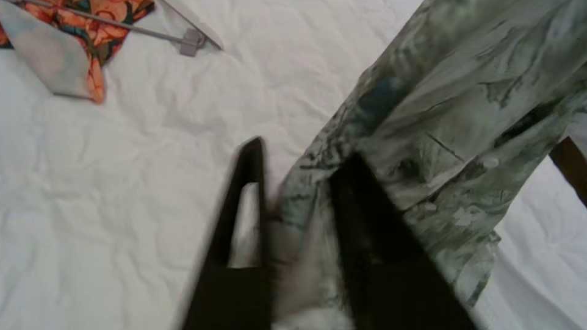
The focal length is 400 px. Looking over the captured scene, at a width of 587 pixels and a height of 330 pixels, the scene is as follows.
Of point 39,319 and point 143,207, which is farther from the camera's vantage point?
point 143,207

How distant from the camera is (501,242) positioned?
0.617m

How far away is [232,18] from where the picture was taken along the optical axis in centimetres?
76.4

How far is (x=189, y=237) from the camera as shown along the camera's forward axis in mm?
542

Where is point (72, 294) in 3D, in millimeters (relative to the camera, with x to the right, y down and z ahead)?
(-277, 163, 474)

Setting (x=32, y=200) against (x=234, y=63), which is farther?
(x=234, y=63)

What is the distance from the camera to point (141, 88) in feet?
2.130

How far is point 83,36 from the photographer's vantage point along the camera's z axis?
25.22 inches

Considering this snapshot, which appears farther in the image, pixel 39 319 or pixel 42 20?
pixel 42 20

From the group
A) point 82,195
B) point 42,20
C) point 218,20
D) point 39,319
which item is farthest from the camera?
point 218,20

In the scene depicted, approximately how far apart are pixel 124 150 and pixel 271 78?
28.3cm

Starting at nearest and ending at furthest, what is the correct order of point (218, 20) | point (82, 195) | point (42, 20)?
point (82, 195)
point (42, 20)
point (218, 20)

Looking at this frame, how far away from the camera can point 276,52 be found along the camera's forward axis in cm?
74.0

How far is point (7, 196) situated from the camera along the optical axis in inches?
20.27

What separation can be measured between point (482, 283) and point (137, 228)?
0.482 meters

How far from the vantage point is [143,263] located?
51.2 centimetres

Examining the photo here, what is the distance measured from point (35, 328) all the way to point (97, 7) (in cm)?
54.0

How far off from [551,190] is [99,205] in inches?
28.26

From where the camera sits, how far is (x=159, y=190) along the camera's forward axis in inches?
22.34

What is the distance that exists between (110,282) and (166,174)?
0.561 ft

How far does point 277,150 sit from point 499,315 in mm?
391

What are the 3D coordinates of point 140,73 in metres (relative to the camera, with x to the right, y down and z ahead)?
(-0.265, -0.158, 0.664)

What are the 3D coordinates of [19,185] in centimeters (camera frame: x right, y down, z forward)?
(-38.6, 2.8, 52.6)
